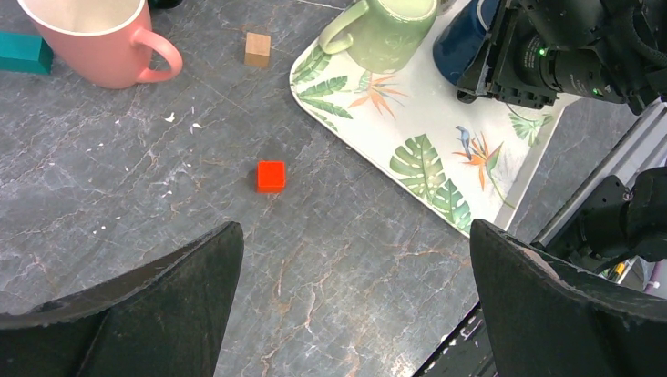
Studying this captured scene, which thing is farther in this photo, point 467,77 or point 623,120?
point 623,120

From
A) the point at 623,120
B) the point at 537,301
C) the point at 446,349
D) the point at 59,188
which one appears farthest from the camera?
the point at 623,120

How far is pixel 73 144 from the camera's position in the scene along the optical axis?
369mm

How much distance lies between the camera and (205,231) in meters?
0.377

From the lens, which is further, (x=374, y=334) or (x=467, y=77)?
(x=467, y=77)

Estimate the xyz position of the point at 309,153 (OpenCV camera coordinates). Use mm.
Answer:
(-25, -38, 425)

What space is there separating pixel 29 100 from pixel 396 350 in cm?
41.5

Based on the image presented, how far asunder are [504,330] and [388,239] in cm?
31.1

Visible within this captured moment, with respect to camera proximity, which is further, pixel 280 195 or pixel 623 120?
pixel 623 120

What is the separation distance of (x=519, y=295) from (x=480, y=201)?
38.1 centimetres

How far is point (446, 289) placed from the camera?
1.391 ft

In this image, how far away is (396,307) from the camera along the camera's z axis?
0.405 metres

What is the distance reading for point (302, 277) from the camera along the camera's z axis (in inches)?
15.31

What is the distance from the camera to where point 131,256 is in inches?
14.04

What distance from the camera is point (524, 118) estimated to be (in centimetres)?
50.9

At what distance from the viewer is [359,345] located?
1.264 ft

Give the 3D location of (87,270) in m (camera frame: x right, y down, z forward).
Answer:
(-0.206, 0.069, 0.346)

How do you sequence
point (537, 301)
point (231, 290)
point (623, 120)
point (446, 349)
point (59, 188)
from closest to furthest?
point (537, 301) < point (231, 290) < point (59, 188) < point (446, 349) < point (623, 120)

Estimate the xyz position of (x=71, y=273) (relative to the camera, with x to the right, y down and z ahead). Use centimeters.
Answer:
(-21.7, 7.1, 34.2)

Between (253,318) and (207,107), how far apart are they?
213mm

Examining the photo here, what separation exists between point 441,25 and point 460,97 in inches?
4.33

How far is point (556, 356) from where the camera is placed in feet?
0.267

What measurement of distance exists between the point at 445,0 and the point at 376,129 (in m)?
0.199
